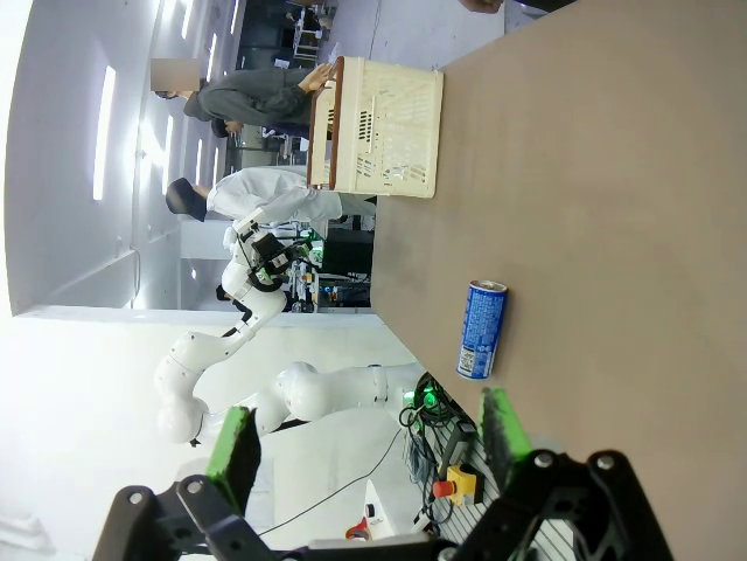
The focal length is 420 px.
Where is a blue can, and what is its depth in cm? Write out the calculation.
Pixel: (488, 297)
Endpoints: (463, 327), (499, 334)
Size in the image = √((499 - 463)² + (334 - 327)²) = 37 px
True size ≈ 5.2 cm
Distance = focal length × true size / size in the image = 420 × 5.2 / 37 = 59.0 cm
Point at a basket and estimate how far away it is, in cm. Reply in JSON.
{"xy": [377, 110], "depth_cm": 71.8}
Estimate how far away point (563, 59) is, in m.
0.42
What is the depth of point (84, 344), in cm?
172.7
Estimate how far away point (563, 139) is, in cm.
43.5
